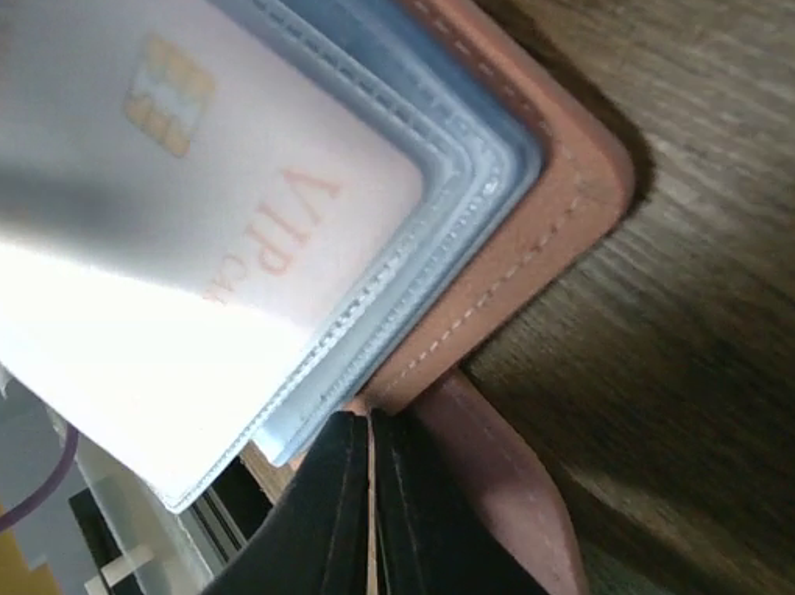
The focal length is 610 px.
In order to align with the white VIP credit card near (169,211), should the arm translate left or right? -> left
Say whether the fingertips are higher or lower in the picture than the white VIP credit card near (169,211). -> lower
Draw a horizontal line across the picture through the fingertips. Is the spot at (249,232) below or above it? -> above
